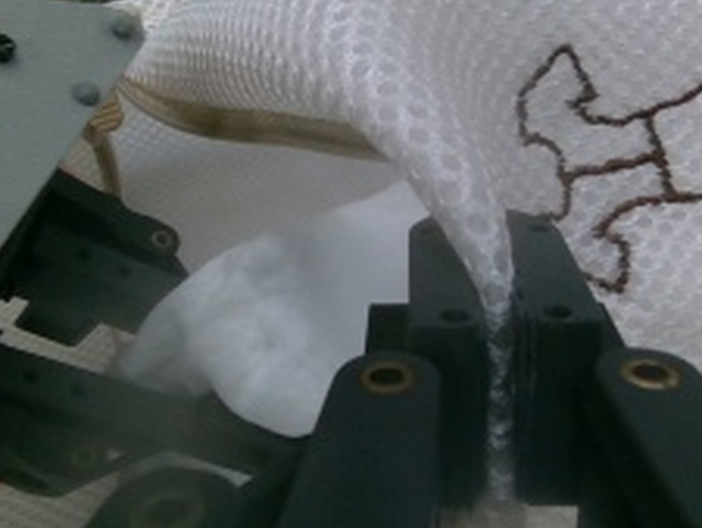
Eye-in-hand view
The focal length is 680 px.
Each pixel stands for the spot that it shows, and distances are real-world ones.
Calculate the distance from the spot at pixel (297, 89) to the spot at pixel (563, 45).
71 mm
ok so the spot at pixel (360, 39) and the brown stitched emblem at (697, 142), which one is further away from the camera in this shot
The brown stitched emblem at (697, 142)
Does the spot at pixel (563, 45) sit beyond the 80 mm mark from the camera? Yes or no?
Yes
